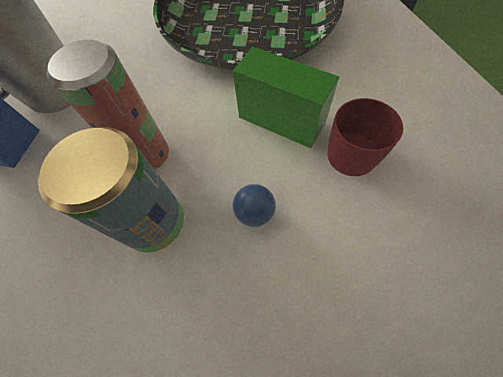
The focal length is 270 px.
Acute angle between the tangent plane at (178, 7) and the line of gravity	59 deg
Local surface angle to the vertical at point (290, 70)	90 deg
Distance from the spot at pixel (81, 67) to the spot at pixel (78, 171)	8.3 cm
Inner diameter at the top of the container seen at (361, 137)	6.0 cm
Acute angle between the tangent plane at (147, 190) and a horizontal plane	90 deg
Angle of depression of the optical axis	64 deg
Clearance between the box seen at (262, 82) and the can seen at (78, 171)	13.0 cm
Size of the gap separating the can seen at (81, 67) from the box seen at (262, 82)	9.4 cm
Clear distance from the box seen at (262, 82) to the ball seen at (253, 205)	8.0 cm
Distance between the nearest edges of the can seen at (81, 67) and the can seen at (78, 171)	2.8 cm
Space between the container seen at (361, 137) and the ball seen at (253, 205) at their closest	7.9 cm
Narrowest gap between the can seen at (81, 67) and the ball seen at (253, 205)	10.1 cm
